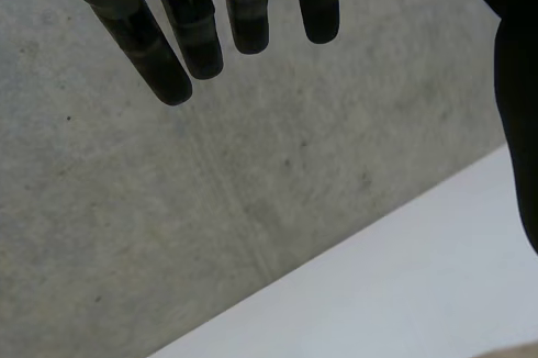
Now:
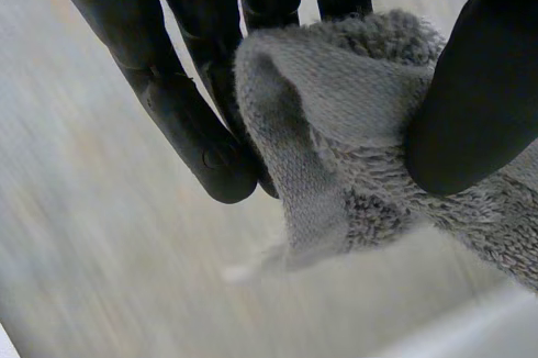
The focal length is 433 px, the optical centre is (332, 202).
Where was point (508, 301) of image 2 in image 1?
[291, 278]
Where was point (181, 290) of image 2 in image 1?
out of view
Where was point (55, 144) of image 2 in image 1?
out of view
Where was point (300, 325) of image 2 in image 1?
[62, 320]
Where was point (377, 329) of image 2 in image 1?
[156, 317]
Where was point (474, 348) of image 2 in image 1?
[245, 326]
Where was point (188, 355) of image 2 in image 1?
out of view
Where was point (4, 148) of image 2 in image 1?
out of view
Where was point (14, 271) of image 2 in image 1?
out of view
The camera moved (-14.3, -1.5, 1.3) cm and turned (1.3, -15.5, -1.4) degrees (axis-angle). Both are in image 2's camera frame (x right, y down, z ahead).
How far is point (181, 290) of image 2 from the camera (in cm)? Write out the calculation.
In image 1: out of view, so can't triangulate
Estimated depth ≈ 55.4 cm
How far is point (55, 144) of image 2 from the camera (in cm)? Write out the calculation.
In image 1: out of view, so can't triangulate
Estimated depth ≈ 51.1 cm
